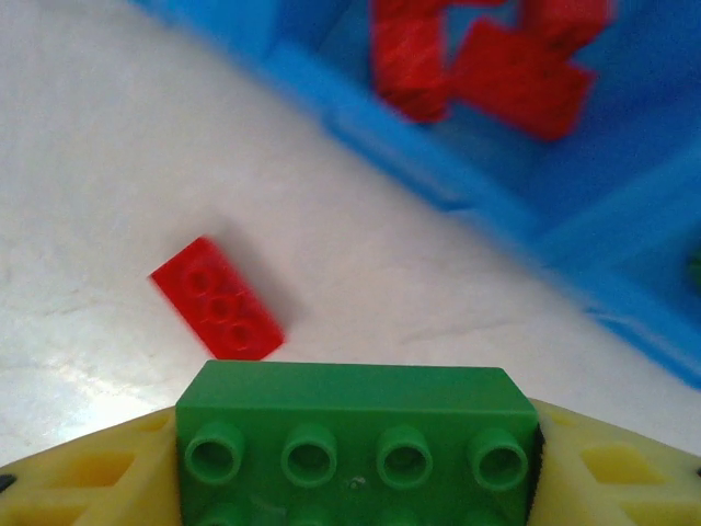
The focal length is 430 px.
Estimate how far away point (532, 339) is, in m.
0.235
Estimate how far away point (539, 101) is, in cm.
20.6
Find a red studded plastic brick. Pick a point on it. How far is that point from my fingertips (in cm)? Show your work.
Where the fingertips would meet: pixel (352, 426), depth ≈ 9.3 cm
Red studded plastic brick: pixel (198, 279), depth ≈ 20.3 cm
Ahead = object depth − fingertip depth = 20.3 − 9.3 = 11.0 cm
Right of the fingertips ≈ -7.1 cm
Down from the fingertips ≈ -2.8 cm
Total distance = √(ahead² + right² + down²) = √(11.0² + (-7.1)² + (-2.8)²) = 13.4 cm
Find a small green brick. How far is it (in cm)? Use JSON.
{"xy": [296, 444], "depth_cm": 6.9}
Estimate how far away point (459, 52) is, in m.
0.208
